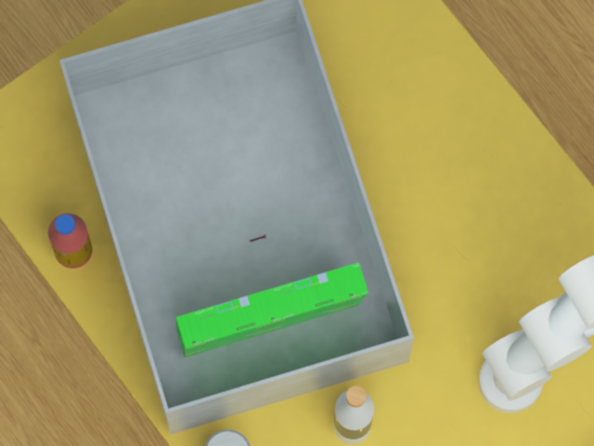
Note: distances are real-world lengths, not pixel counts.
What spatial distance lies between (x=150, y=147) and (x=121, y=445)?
0.939 m

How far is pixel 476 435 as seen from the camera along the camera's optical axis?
3.945 m

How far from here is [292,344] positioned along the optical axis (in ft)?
13.065

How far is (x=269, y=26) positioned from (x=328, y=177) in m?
0.266

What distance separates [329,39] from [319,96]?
117mm

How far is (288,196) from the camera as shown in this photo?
4050 millimetres

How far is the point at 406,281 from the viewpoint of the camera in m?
4.015

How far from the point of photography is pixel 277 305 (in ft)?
12.428

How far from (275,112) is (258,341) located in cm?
38.9

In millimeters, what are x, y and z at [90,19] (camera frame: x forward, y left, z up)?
(5064, 424, 418)

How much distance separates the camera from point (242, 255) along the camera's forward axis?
158.36 inches

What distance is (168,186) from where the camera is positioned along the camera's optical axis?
405.5 cm

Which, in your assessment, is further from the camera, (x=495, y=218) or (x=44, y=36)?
(x=44, y=36)

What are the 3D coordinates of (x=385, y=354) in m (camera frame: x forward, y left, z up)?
(3.866, -0.139, -0.206)

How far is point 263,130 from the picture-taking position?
408.2cm

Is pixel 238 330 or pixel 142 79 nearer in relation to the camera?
pixel 238 330

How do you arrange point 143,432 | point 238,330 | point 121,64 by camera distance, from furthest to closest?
point 143,432 → point 121,64 → point 238,330
